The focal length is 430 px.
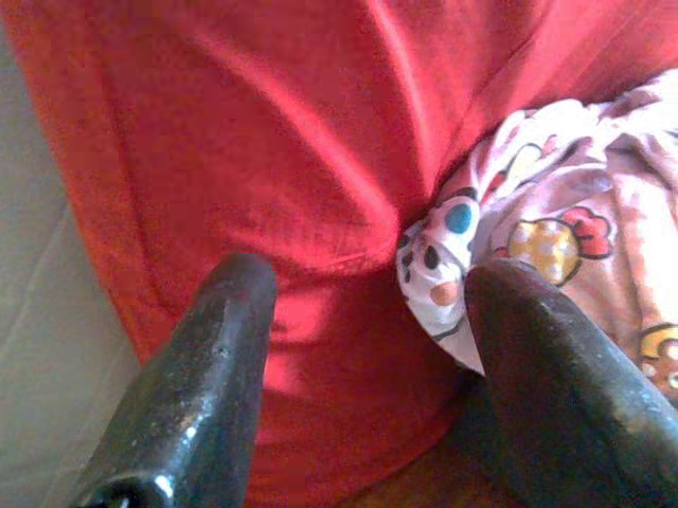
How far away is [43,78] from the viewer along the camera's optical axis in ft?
0.583

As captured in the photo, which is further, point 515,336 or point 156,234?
point 156,234

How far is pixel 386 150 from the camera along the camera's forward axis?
0.912 ft

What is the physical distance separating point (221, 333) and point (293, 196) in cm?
19.4

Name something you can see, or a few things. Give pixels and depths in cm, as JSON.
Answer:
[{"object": "red pillow", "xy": [277, 158], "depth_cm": 22.5}]

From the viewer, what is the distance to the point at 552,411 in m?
0.065

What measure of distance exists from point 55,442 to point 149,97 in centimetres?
44.0

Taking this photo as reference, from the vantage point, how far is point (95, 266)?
0.910 feet

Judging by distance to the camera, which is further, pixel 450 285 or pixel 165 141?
pixel 450 285

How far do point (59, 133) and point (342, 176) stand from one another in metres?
0.150

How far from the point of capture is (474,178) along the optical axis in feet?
1.303

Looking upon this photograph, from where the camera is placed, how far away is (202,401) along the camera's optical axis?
57 millimetres

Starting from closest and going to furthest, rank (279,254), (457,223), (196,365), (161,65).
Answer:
(196,365) < (161,65) < (279,254) < (457,223)

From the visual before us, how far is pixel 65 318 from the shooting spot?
0.379 metres

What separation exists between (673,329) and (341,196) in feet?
0.892

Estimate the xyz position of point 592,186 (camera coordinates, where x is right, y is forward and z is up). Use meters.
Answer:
(0.238, 0.397, 0.064)

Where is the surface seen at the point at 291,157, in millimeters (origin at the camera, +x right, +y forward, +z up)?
(-26, 229, 53)

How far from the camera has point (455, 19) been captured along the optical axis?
9.00 inches
